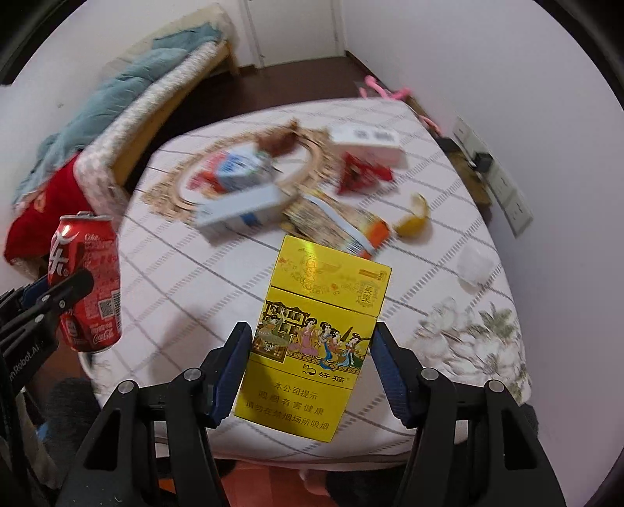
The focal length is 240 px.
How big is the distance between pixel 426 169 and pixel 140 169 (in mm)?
1336

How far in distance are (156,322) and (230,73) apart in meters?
2.603

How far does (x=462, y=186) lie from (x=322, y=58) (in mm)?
2475

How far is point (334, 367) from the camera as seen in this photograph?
0.102 metres

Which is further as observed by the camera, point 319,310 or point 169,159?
point 169,159

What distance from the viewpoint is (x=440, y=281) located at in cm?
21.6

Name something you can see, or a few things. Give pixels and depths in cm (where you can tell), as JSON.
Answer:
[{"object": "yellow cigarette pack", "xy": [316, 343], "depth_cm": 10.4}, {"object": "milk carton", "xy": [238, 170], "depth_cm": 28.1}, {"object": "crumpled clear wrapper", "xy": [476, 267]}, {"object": "long white box", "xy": [242, 213], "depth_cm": 24.7}, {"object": "peel", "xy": [415, 218], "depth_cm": 22.0}, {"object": "table", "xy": [187, 281], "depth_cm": 25.4}]

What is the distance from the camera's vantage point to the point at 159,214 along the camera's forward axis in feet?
1.037

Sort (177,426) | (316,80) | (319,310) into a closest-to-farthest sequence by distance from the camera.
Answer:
(177,426) → (319,310) → (316,80)

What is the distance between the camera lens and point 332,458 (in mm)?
167

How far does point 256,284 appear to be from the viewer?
0.790 ft

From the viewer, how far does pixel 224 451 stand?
0.570ft

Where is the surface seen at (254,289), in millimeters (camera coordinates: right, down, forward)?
(-56, 25, 239)

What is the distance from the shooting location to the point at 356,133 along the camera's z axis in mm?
286

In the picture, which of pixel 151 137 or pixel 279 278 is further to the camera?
pixel 151 137

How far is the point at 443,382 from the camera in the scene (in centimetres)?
6.6

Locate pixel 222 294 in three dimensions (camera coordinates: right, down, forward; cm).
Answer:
(-9.2, 3.2, 24.0)

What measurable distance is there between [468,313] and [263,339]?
200 millimetres
